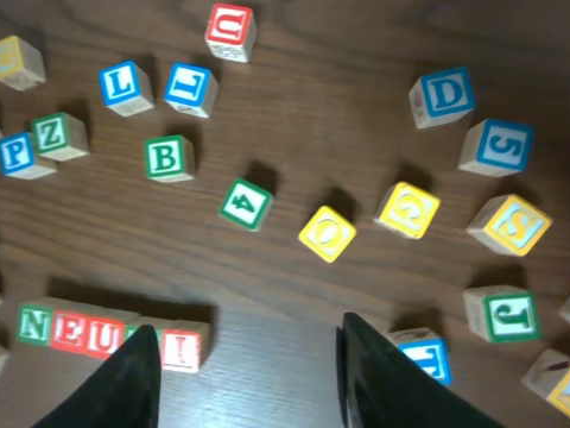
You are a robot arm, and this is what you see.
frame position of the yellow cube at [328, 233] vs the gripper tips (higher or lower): higher
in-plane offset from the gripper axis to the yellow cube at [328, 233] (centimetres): 6 right / 5 down
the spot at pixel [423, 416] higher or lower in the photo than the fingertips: lower
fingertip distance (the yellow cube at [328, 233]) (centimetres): 19
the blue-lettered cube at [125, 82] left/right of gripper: left
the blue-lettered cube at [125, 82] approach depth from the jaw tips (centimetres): 24
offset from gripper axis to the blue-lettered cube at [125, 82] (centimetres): 9 left / 4 up
